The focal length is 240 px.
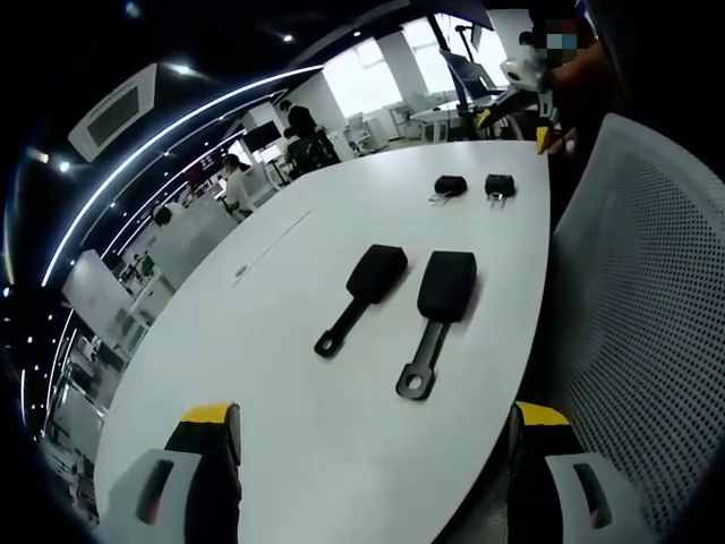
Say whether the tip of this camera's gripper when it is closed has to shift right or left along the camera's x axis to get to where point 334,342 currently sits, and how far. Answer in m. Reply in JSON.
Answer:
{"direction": "left", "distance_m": 0.047}

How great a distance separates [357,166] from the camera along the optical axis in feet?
2.55

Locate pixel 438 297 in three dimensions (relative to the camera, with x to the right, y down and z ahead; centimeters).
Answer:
(6.3, 1.0, 22.6)

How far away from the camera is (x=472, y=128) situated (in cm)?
73.2

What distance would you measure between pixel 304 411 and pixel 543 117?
0.53 m

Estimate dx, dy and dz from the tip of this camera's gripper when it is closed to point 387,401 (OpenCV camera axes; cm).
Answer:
(1.0, 4.5, 8.4)

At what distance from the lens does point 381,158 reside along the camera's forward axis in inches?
29.38

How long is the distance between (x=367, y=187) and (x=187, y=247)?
925 millimetres

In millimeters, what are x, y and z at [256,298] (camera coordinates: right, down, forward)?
(-218, 21, 411)

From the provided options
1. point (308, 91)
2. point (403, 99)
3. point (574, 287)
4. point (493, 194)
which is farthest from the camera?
point (308, 91)

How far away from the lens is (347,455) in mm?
175

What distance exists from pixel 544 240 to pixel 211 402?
0.52m

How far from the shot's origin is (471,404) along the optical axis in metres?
0.17

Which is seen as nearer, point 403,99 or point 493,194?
point 493,194

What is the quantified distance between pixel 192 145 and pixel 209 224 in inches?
207.38

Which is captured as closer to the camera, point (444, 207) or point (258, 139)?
point (444, 207)

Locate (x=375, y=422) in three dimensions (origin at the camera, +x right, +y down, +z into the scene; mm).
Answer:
(2, 119, 189)

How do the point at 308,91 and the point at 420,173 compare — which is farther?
the point at 308,91

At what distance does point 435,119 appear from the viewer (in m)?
1.60

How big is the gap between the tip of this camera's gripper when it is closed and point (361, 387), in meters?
0.11

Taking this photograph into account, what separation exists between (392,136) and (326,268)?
4.55 metres

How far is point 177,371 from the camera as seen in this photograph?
36.8 centimetres

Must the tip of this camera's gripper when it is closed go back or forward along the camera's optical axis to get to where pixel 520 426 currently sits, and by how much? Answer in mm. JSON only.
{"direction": "back", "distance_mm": 46}

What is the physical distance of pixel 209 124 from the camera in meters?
3.46

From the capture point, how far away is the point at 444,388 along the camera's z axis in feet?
0.62

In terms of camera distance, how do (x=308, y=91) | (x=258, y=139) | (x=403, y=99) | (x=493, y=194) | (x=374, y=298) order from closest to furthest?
(x=374, y=298), (x=493, y=194), (x=258, y=139), (x=403, y=99), (x=308, y=91)

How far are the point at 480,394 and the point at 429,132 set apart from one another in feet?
8.78
